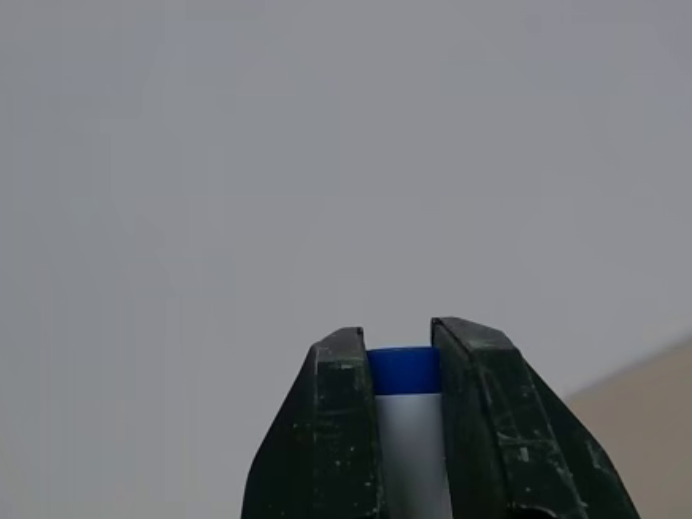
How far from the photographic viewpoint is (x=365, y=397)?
0.073m

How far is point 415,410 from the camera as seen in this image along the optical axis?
0.291ft

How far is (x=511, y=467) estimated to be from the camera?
6.2cm

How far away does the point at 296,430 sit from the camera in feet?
0.233

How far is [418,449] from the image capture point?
0.287 ft

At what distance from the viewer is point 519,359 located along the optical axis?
7.9 cm

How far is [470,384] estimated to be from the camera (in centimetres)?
7.6

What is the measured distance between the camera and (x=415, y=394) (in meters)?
0.089

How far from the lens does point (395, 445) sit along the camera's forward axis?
0.088 m
